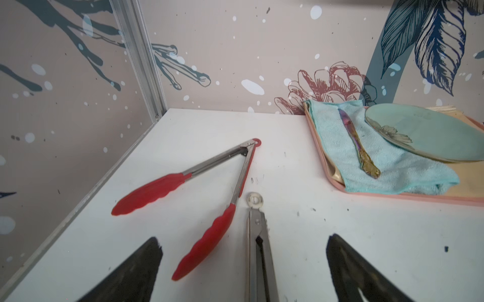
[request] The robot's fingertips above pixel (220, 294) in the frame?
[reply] Yes.
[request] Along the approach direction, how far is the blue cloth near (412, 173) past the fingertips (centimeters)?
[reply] About 13.8 cm along the axis.
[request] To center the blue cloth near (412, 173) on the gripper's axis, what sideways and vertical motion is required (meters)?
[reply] It's 0.245 m to the right and 0.052 m down in the gripper's frame.
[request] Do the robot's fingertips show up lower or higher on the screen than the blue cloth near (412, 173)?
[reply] The robot's fingertips are lower in the image.
